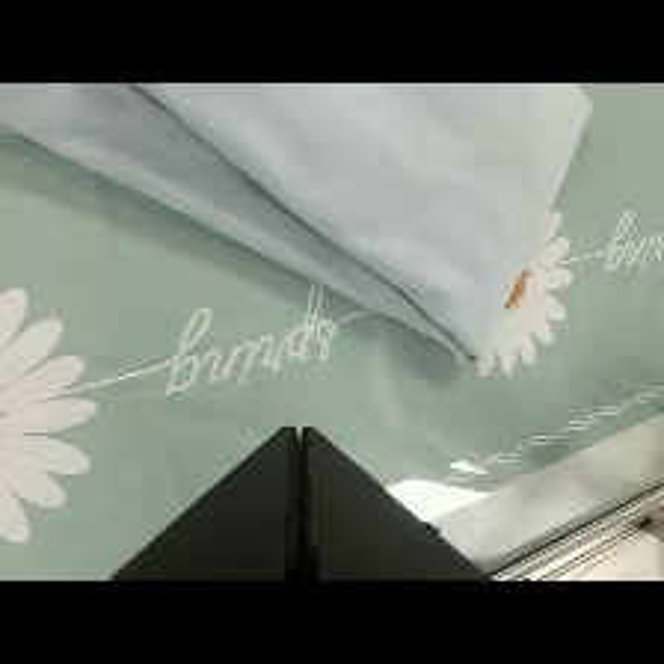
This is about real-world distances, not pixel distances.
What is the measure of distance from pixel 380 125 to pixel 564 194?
14.7 centimetres

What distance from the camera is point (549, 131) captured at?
44.1cm

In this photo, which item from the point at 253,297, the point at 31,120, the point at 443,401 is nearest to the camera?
the point at 31,120

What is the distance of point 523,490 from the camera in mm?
464

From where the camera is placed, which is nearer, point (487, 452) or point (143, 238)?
point (143, 238)

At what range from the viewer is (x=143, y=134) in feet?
1.038

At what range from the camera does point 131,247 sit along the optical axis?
12.58 inches

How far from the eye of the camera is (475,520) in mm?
446

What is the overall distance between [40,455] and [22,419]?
18 mm

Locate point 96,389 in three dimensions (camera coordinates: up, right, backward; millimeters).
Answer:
(-21, -95, -319)

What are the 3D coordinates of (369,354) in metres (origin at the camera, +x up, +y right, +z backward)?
(-0.006, 0.033, -0.392)

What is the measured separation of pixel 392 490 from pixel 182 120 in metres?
0.232

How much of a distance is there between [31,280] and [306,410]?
15.2 centimetres

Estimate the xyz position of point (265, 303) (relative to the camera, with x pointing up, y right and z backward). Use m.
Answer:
(0.020, -0.022, -0.356)

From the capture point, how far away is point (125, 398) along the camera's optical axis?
32.6 centimetres

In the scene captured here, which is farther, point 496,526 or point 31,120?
point 496,526

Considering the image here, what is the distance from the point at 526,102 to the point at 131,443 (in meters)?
0.303

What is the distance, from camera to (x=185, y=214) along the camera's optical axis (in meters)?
0.330

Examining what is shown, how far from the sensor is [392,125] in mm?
383

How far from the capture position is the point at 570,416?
47.9 cm

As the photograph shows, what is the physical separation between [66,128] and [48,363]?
10.0cm

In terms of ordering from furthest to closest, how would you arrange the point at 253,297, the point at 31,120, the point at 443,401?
the point at 443,401 → the point at 253,297 → the point at 31,120
